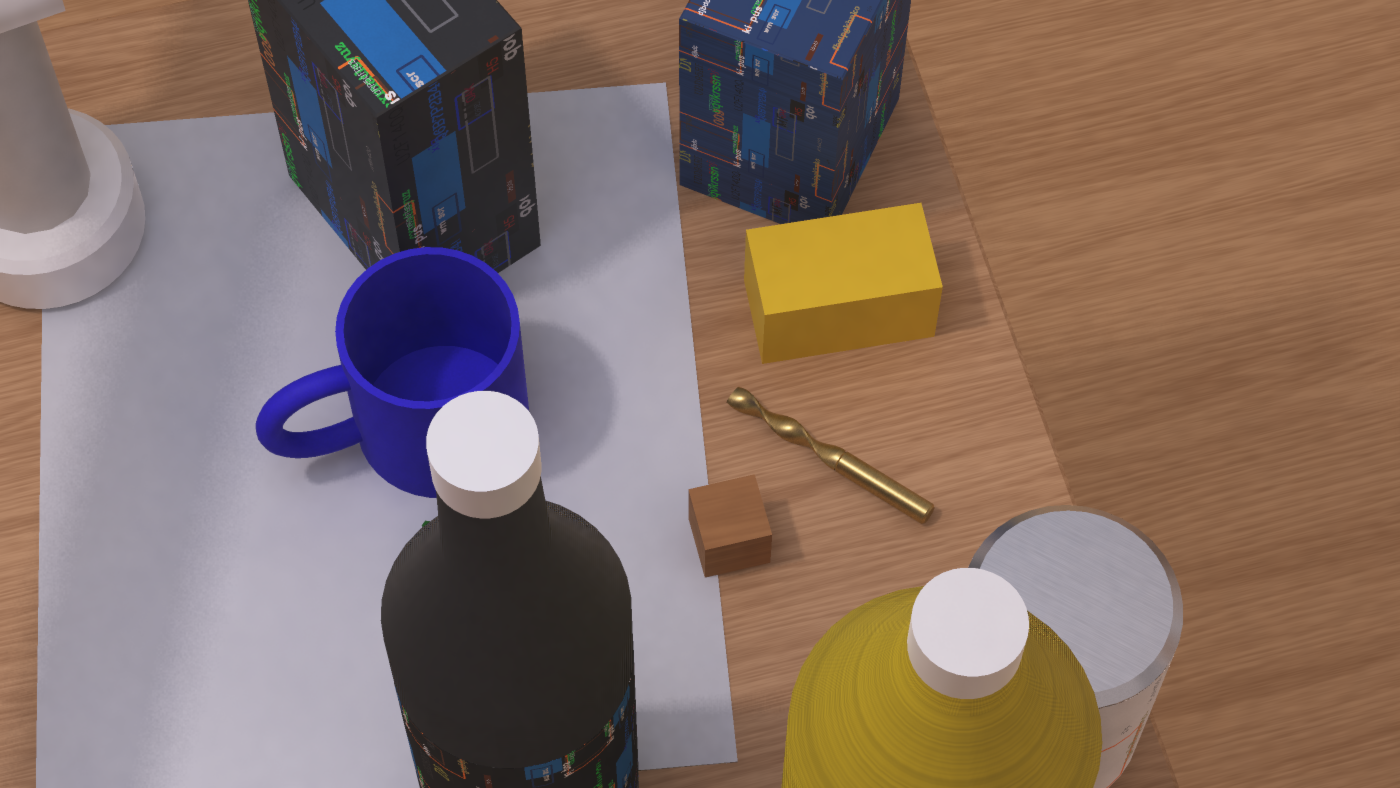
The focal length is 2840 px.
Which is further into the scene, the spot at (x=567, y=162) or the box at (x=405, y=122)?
The spot at (x=567, y=162), by depth.

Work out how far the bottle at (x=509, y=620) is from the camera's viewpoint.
0.814 metres.

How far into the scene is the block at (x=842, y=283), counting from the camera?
It's about 1.080 metres away.

